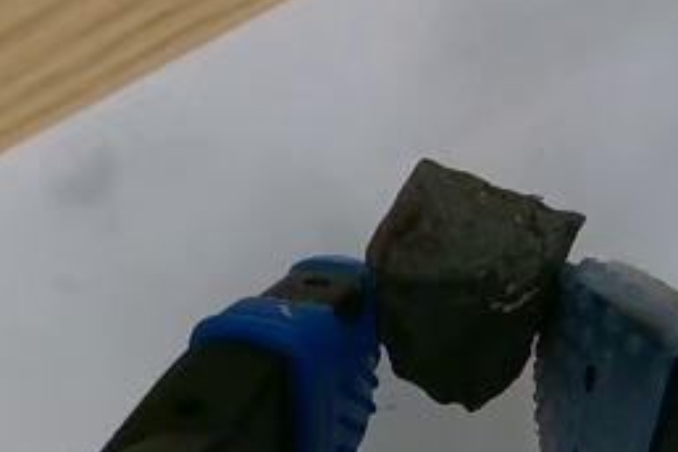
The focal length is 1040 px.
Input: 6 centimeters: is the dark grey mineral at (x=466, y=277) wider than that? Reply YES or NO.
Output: NO
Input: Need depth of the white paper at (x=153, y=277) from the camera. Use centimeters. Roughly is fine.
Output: 14 centimeters
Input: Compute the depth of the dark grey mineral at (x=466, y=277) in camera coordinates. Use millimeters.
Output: 131 millimeters
